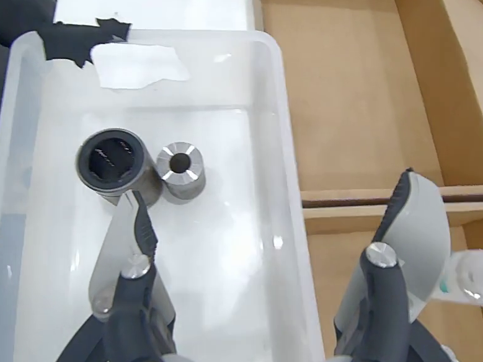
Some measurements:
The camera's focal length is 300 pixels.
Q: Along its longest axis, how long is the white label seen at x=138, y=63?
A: Around 0.073 meters, longest side.
